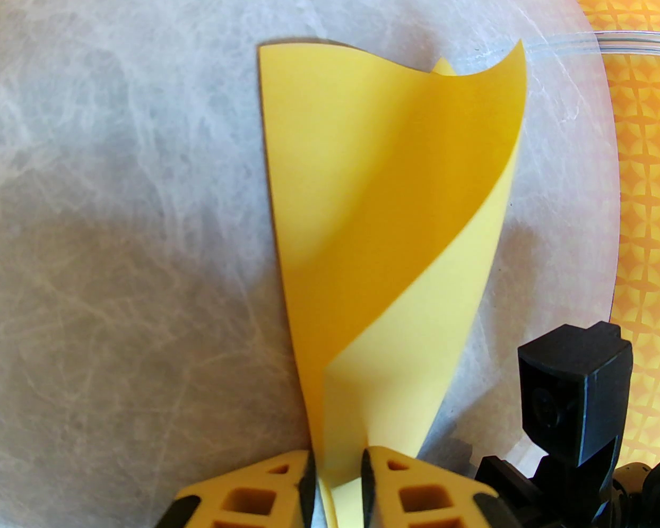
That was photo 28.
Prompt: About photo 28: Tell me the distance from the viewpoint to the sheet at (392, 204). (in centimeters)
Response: 8.6

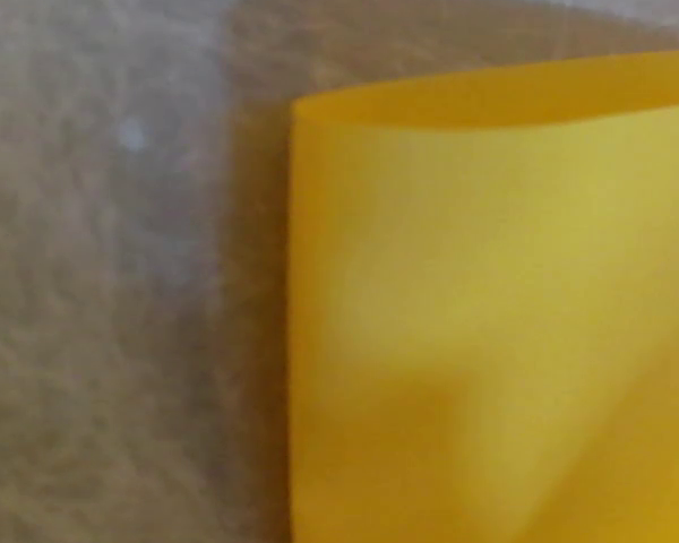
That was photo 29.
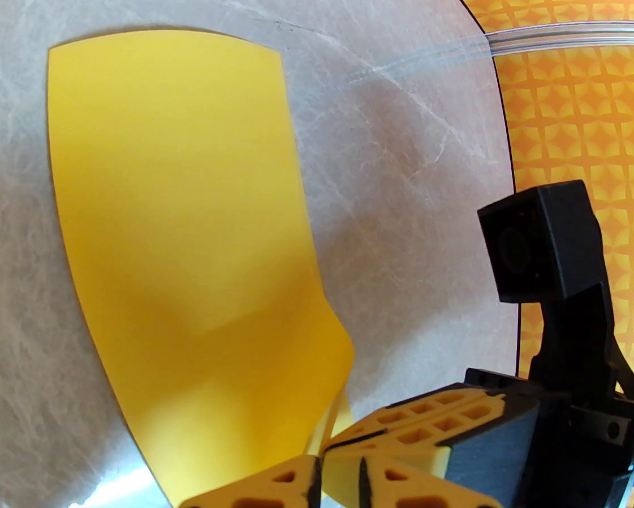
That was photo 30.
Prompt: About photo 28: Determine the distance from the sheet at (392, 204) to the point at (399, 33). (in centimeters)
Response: 5.8

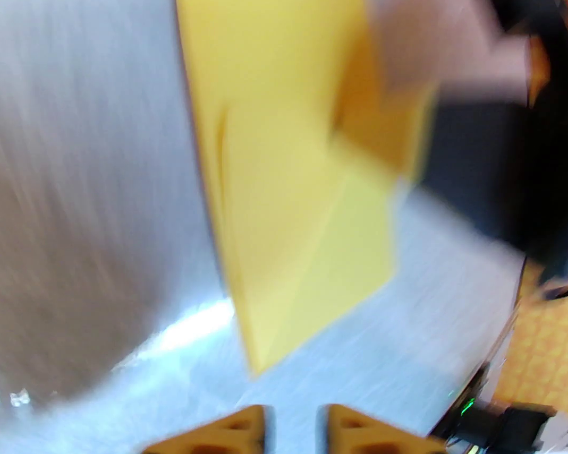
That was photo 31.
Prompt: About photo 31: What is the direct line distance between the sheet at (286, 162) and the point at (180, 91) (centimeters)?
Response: 4.6

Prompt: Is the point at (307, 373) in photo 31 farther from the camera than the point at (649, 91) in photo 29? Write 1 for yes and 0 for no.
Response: 1

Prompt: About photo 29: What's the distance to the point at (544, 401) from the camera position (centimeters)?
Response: 9.9

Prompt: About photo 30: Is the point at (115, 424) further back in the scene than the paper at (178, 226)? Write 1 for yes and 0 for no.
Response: 0

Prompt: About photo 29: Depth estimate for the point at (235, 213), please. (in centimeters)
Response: 6.8

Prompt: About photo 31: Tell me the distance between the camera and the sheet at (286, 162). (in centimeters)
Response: 12.3

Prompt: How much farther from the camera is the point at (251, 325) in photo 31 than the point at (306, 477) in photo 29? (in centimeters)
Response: 4.9

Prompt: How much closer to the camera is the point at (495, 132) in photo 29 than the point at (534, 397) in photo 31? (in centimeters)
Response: 48.6

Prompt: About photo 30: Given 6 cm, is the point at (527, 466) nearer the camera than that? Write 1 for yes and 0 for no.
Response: 0

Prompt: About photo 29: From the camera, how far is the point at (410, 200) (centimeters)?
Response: 7.7

